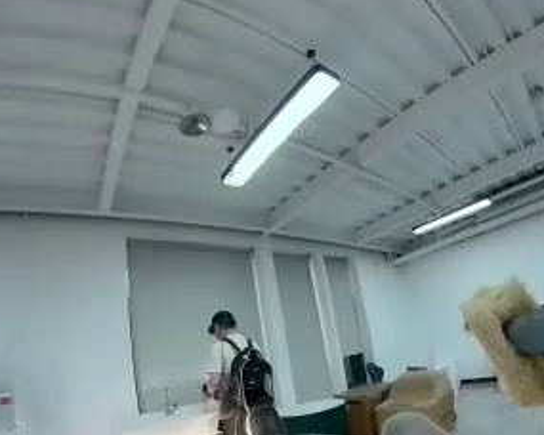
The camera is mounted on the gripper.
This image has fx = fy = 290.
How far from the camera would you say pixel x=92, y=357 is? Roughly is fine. Roughly 6 feet from the viewpoint.
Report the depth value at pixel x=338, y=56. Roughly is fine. Around 6 feet.
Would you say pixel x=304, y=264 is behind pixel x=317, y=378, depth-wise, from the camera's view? Yep
